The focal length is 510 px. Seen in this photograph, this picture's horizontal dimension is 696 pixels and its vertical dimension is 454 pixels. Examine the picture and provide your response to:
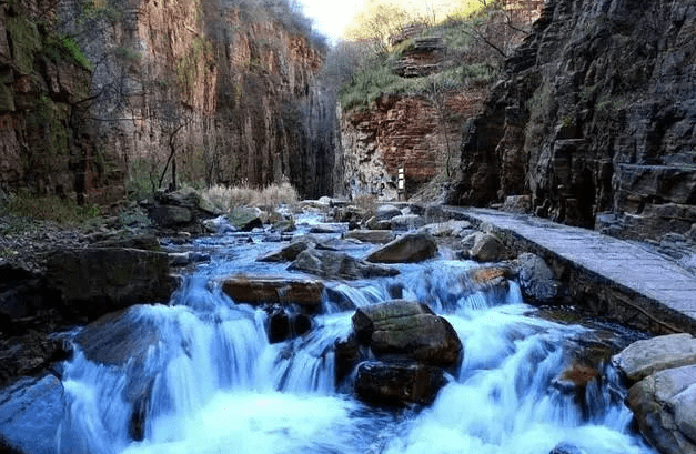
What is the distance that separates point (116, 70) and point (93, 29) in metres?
5.89

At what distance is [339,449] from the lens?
3.92 meters

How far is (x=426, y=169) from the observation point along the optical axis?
21.7 meters

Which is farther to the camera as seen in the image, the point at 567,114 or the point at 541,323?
the point at 567,114

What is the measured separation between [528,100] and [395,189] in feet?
31.7

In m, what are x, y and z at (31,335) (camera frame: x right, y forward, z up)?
(-2.97, 4.81, -1.02)

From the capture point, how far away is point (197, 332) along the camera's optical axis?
5203mm

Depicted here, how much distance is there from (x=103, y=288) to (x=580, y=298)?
5154 millimetres

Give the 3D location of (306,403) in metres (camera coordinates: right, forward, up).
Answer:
(-0.37, 4.60, -1.59)

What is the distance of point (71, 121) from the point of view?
10.4 m

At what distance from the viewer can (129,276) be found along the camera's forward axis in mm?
5500

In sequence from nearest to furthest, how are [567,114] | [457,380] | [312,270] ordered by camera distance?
[457,380] → [312,270] → [567,114]

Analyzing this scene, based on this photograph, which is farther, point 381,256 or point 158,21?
point 158,21

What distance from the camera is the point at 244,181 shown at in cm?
2614

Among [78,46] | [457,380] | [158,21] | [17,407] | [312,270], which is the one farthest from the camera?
[158,21]

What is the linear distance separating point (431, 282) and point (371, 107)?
1708 centimetres

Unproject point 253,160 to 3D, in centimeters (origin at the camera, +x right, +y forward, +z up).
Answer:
(-529, 2869, 373)

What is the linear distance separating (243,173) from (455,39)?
12.8 m

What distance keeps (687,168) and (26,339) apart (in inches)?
291

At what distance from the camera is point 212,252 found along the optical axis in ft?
28.7

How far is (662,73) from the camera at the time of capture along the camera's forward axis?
7293mm

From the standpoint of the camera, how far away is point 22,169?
8594mm

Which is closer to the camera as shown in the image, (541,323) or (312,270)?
(541,323)
